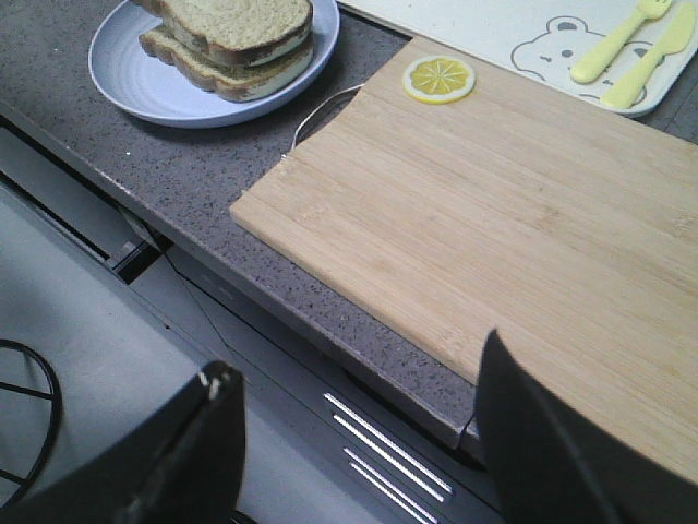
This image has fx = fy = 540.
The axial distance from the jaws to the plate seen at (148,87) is 16 in.
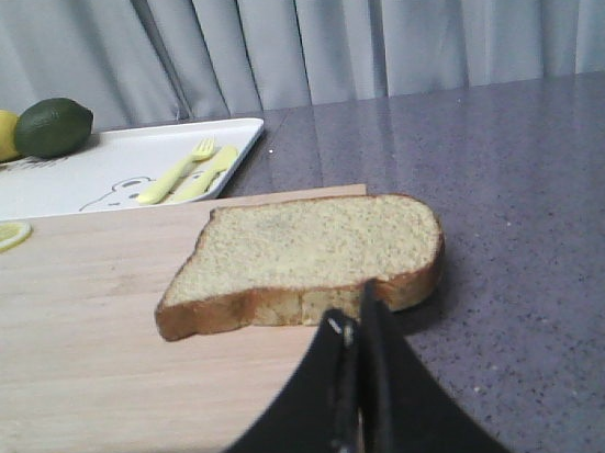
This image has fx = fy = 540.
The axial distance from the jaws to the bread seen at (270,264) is 6 in.
